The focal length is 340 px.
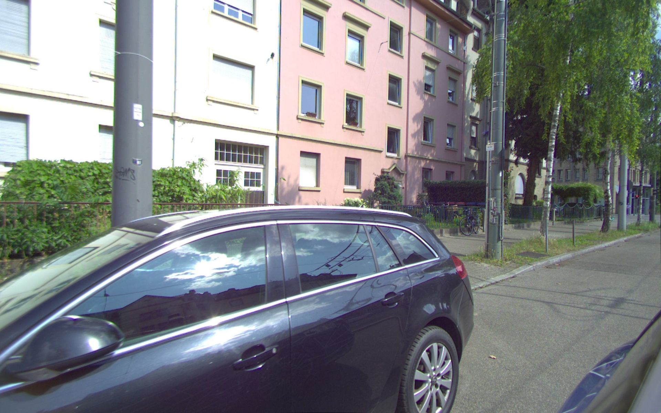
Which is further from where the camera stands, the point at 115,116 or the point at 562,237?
the point at 562,237

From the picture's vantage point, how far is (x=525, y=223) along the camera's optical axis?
18.0 m

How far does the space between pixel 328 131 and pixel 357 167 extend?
2.74m

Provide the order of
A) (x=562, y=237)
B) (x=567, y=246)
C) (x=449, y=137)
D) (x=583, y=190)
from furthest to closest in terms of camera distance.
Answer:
1. (x=583, y=190)
2. (x=449, y=137)
3. (x=562, y=237)
4. (x=567, y=246)

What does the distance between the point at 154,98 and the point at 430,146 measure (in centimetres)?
2124

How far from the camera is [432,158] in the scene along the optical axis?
22.7 meters

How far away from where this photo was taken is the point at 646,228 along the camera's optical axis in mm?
21186

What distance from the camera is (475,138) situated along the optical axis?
27.1 metres

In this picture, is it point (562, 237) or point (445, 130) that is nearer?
point (562, 237)

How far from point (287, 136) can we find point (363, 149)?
4.89 m

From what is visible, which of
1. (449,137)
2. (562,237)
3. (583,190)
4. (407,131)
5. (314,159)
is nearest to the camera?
(562,237)

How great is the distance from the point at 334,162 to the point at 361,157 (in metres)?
2.01

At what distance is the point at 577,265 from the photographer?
343 inches

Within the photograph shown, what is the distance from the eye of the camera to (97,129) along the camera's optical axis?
10874mm

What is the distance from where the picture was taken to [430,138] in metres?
23.1

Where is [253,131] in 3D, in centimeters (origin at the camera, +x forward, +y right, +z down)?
(1434, -306, -288)

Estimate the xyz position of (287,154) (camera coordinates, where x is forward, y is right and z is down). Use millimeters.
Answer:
(15476, -1748, -2112)

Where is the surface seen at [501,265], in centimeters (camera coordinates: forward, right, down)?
(816, 418, 144)

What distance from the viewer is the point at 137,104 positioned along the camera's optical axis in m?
3.22

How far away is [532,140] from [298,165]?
15422mm

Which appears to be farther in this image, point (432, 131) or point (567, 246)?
point (432, 131)

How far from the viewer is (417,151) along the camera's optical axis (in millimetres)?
21708

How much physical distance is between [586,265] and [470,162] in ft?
60.4
